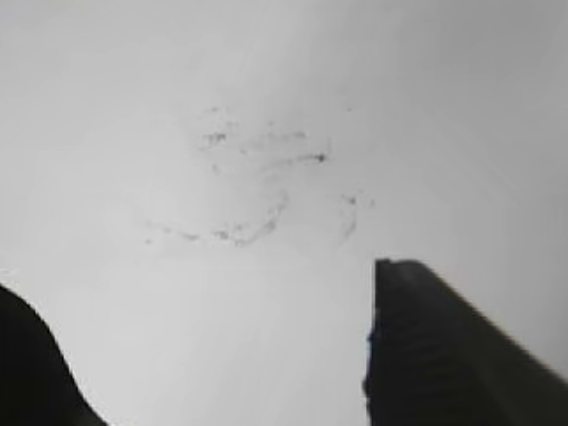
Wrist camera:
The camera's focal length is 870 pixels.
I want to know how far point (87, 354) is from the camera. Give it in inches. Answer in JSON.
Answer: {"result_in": 14.2}
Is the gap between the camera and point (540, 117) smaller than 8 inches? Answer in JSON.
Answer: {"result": false}
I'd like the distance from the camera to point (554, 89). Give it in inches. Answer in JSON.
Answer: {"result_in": 13.4}
